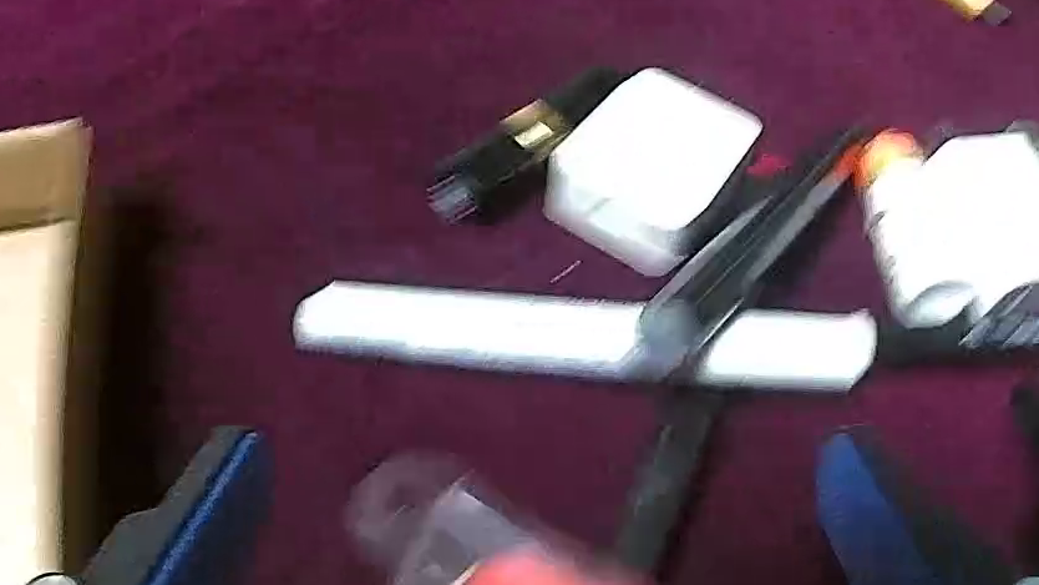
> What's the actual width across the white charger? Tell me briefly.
Approximately 46 millimetres.
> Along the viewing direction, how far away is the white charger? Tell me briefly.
215 millimetres from the camera.
